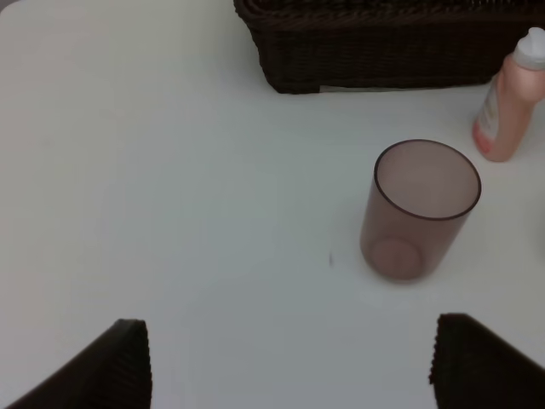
Determine where the pink bottle lies with respect to the gripper's fingertips, reporting x, y, z in m with camera axes x right, y up, z forward.
Answer: (0.190, 0.126, 0.295)
hey, could you tell me where the mauve cup is compared to the gripper's fingertips? i'd like x, y, z in m, with the camera's axes being x right, y up, z forward.
Answer: (0.104, 0.041, 0.253)
